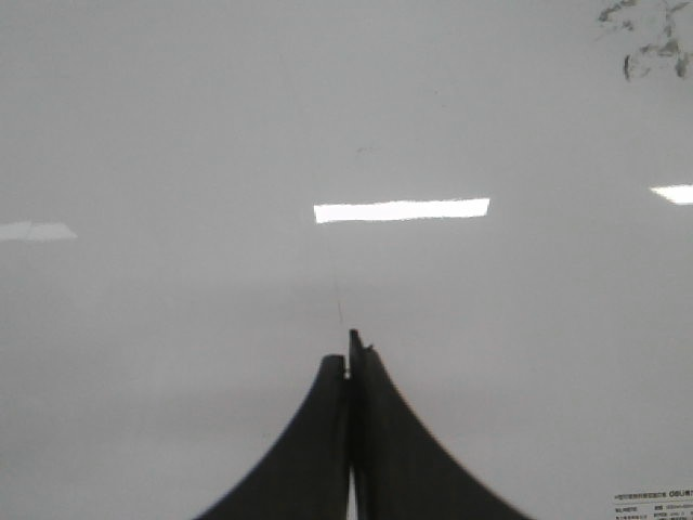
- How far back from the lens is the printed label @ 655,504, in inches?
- approximately 11.5 inches
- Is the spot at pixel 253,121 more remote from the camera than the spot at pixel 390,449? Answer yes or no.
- yes
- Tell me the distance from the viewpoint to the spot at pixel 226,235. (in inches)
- approximately 12.3 inches
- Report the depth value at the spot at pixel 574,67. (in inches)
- approximately 12.3 inches
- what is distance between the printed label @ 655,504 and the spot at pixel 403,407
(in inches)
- approximately 11.1 inches
